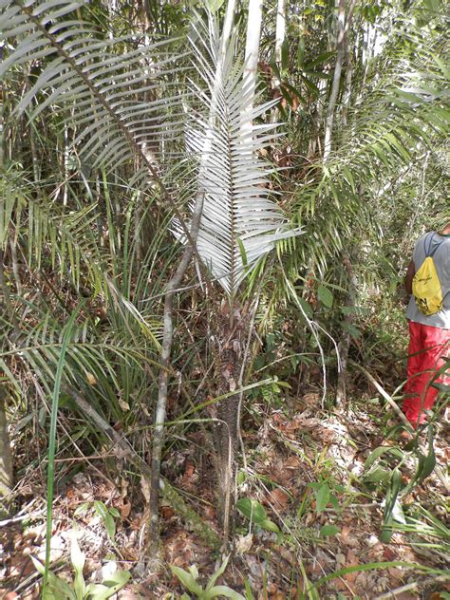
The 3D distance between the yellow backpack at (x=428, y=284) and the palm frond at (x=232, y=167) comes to 1.90 m.
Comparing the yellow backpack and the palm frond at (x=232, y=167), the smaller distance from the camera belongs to the palm frond.
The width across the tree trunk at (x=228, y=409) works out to 0.12 m.
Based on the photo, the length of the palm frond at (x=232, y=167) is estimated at 1.14 m.
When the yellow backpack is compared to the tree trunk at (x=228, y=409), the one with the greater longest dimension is the tree trunk.
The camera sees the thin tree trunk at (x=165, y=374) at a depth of 1.88 m.
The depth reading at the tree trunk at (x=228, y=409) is 2.03 m.
